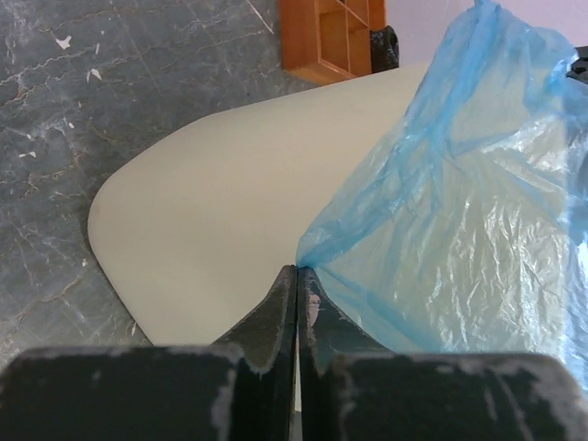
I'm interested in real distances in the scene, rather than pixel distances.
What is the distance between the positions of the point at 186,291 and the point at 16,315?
9.9 centimetres

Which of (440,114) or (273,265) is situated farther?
(273,265)

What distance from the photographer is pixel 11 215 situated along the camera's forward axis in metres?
0.23

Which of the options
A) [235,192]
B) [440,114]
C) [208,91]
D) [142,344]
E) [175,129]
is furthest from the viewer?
[208,91]

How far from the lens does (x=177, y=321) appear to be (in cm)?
24.4

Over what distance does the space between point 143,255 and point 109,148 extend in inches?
3.70

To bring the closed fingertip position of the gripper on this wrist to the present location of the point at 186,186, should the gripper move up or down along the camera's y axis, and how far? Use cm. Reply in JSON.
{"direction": "up", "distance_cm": 3.7}

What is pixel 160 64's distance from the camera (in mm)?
315

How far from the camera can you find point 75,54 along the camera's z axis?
0.26m

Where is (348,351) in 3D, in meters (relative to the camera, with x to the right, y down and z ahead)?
(0.010, 0.024, 0.072)

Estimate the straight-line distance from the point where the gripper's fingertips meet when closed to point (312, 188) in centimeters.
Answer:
4.0

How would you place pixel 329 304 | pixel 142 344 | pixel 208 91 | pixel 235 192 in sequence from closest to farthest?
pixel 329 304
pixel 235 192
pixel 142 344
pixel 208 91

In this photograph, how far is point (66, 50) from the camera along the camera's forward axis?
25.2 cm

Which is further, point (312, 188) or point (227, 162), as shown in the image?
point (227, 162)

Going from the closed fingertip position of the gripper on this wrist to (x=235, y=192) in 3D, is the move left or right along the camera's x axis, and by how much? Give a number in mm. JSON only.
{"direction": "left", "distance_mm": 29}

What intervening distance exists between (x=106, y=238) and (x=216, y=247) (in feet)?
0.30

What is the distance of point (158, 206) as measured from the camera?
222mm

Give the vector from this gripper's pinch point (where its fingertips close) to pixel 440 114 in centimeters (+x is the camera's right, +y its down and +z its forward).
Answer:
(5.2, -5.8, -0.5)

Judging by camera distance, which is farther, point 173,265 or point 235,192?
point 173,265

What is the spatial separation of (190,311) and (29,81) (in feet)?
0.54

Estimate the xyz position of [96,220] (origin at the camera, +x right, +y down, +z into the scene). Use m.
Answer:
(-0.123, 0.000, 0.249)

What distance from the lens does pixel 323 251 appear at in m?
0.14

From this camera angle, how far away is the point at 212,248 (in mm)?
201

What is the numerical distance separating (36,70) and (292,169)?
177mm

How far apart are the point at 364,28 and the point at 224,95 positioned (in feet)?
0.99

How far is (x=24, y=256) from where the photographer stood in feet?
0.76

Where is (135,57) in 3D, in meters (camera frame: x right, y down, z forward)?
(-0.118, -0.121, 0.296)
